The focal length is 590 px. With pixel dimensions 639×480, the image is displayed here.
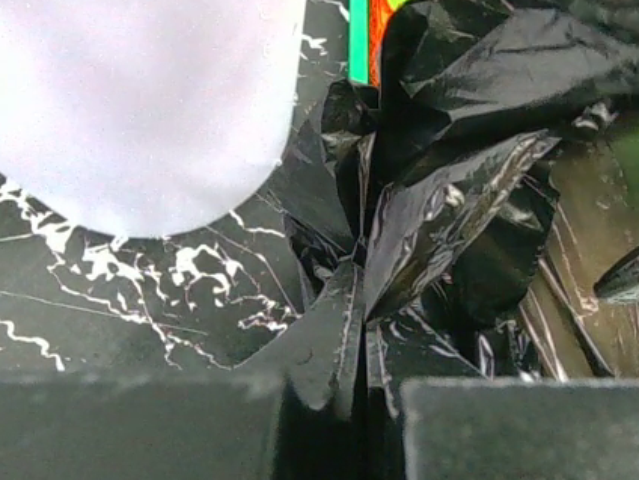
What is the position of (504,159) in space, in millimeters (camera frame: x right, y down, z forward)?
(31, -13, 95)

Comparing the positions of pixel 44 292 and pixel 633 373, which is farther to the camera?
pixel 44 292

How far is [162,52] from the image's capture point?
20.5 cm

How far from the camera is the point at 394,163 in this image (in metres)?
0.114

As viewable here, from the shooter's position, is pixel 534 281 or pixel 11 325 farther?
pixel 11 325

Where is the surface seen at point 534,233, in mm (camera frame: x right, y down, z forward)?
(46, -1, 124)

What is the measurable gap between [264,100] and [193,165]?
50mm

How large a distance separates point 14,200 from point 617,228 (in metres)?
0.379

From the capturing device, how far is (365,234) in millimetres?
127

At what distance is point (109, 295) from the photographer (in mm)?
381

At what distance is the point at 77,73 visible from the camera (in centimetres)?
19.8

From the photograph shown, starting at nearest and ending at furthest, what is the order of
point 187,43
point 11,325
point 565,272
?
point 565,272, point 187,43, point 11,325

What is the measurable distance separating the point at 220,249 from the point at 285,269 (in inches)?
1.74

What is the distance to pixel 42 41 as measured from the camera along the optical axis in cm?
17.7

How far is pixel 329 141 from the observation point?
12.9 centimetres

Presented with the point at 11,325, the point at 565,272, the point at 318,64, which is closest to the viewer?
the point at 565,272

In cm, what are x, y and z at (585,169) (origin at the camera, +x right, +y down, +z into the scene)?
(6.1, -1.6, 13.0)

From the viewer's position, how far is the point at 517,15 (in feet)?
0.309

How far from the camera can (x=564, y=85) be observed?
93 mm

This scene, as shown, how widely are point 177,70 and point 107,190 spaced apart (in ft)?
0.372

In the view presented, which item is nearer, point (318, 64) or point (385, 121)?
point (385, 121)

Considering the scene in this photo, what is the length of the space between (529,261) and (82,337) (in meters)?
0.313

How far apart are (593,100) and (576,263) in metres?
0.056
